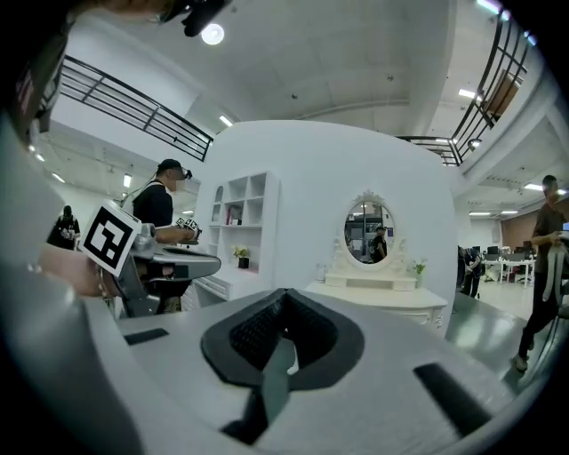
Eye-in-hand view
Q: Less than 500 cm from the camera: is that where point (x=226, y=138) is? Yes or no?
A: Yes.
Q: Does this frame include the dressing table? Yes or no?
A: Yes.
